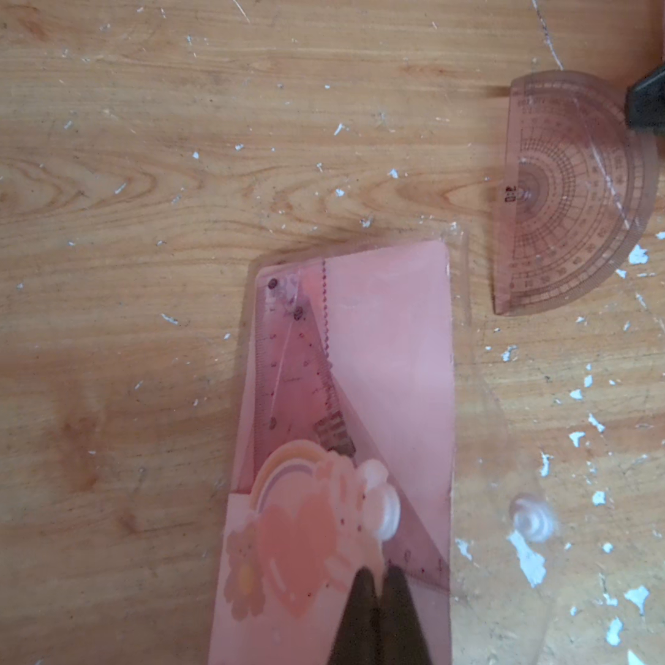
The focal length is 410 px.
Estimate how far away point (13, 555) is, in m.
0.134
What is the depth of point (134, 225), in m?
0.167
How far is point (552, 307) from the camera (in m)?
0.182
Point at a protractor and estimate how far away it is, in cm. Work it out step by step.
Location: (575, 205)
Edge pixels: (503, 189), (652, 206)
Apparent span = √((652 - 503)² + (206 - 189)²) = 150 px
Real span ≈ 7.7 cm
Distance from the camera = focal length × real span / apparent span = 410 × 7.7 / 150 = 21.0 cm
